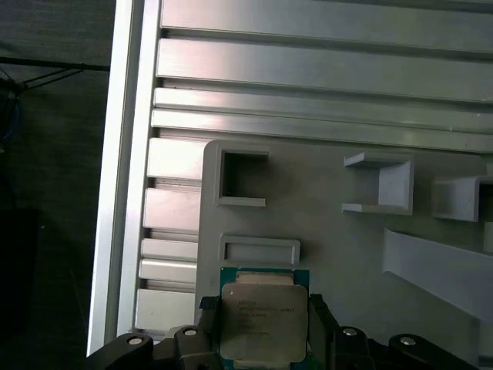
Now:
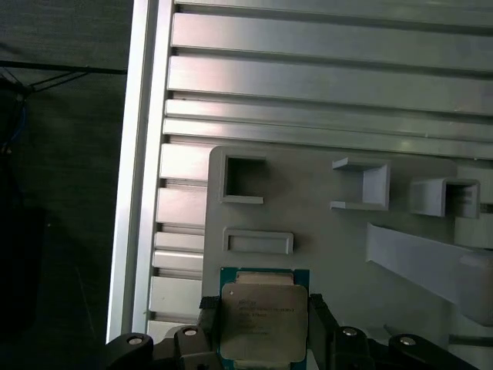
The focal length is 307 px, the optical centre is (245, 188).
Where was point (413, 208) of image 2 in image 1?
[436, 211]
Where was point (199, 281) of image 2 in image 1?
[192, 294]
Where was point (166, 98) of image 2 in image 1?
[154, 86]
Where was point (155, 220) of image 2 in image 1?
[143, 225]
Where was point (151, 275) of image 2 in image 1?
[137, 287]
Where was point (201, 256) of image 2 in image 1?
[194, 265]
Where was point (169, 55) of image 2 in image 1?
[159, 37]
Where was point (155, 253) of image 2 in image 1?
[142, 262]
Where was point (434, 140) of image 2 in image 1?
[459, 134]
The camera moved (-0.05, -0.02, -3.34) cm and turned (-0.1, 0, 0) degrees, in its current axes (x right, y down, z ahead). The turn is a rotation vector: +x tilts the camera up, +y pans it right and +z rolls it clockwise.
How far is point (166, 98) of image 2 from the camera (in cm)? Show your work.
Same point in image 1: (154, 86)
Lens distortion: small
Corrected for the turn = (154, 86) rotated by (0.1, 0, 0) degrees = (154, 85)
Shift in y = 85 − 98 = -13 px
Pixels from centre = 85 − 188 = -103 px
Depth = (focal length × move down − pixels from centre × move ahead) ÷ shift = (307 × (-0.02) − (-103) × (-3.34)) ÷ (-13) = (-6.14 − 344.02) ÷ (-13) = -350.16 ÷ (-13) = 26.9 cm
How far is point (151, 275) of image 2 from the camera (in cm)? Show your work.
Same point in image 1: (137, 287)
Lens distortion: small
Corrected for the turn = (137, 287) rotated by (0.1, 0, 0) degrees = (137, 286)
Shift in x = 137 − 151 = -14 px
Pixels from centre = 137 − 245 = -108 px
Depth = (focal length × move right − pixels from centre × move ahead) ÷ shift = (307 × (-0.05) − (-108) × (-3.34)) ÷ (-14) = (-15.35 − 360.72) ÷ (-14) = -376.07 ÷ (-14) = 26.9 cm
